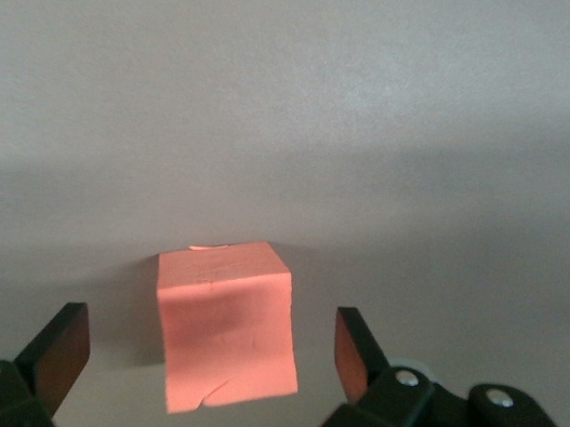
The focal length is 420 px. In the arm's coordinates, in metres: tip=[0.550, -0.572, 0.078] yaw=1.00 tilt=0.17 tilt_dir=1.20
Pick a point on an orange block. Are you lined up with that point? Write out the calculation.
Orange block: at (227, 323)
Where the gripper would land: (208, 312)
Gap right in the image ≈ 0.008 m
Gap up in the image ≈ -0.005 m
Image right, in the arm's axes = (cos(yaw), sin(yaw)) = (cos(1.00), sin(1.00)) = (0.540, 0.841)
Image up, in the arm's axes = (-sin(yaw), cos(yaw)) = (-0.841, 0.540)
Move = gap right × image right + gap up × image up = 0.008 × (0.540, 0.841) + (-0.005) × (-0.841, 0.540) = (0.009, 0.004) m
Target = tip + move = (0.550, -0.572) + (0.009, 0.004) = (0.559, -0.568) m
Distance to move = √(0.009² + 0.004²) = 0.010 m
Lined up (within 0.02 m)? 0.010 < 0.02, so yes
